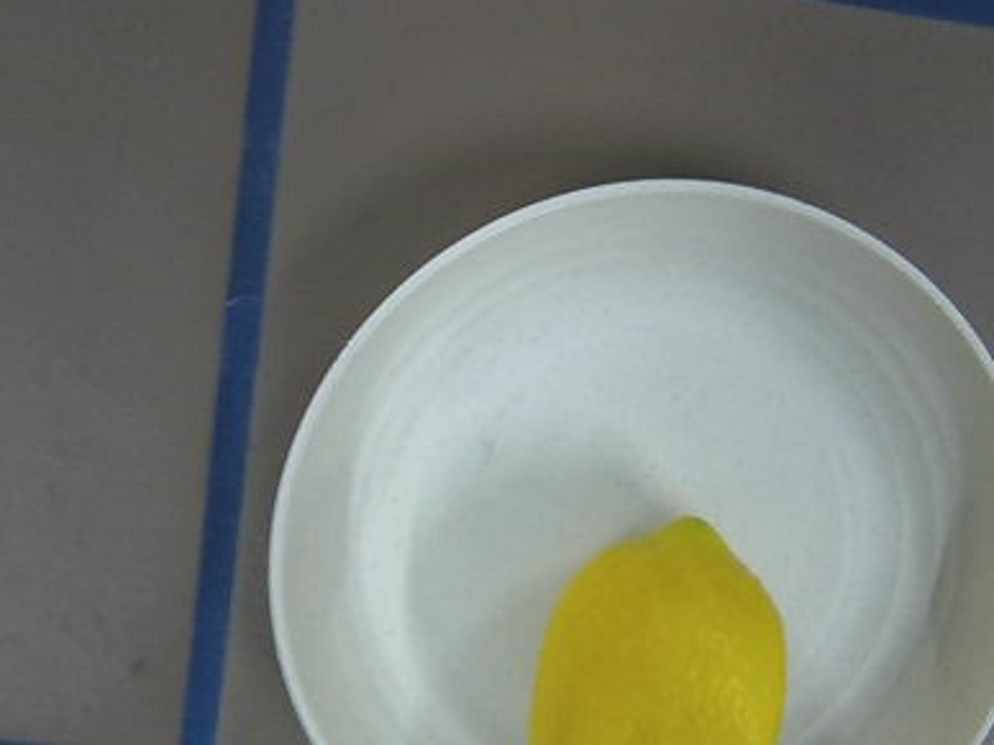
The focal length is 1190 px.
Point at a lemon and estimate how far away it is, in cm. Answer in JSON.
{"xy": [659, 705], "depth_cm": 27.6}
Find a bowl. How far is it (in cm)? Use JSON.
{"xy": [636, 354], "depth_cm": 31.8}
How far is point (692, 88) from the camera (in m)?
0.309
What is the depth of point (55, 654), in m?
0.328
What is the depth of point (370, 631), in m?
0.322
